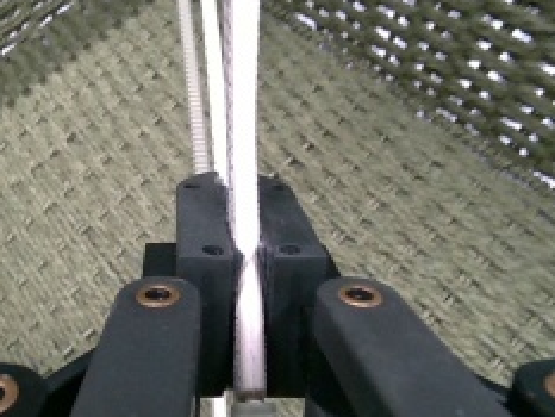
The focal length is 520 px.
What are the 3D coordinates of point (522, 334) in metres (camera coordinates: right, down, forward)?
(0.099, 0.052, 0.227)

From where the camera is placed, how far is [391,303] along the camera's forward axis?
0.255ft

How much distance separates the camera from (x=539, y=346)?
0.225 meters

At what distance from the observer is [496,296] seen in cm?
23.4

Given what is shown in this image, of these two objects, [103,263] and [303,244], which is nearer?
[303,244]

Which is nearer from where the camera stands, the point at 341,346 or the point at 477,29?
the point at 341,346

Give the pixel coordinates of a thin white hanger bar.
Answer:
(241, 77)

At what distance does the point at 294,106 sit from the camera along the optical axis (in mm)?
281

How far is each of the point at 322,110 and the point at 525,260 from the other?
117 millimetres

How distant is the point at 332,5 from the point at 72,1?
168mm

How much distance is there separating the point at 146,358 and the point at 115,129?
24.0 centimetres

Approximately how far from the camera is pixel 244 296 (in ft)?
0.292

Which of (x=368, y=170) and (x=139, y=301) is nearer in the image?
(x=139, y=301)

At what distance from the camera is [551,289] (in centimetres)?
23.5

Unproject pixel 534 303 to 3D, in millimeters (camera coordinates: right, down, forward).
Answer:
(105, 40, 233)

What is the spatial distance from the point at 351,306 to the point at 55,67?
0.287m

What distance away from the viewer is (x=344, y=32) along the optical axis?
282 mm

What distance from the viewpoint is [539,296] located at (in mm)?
234
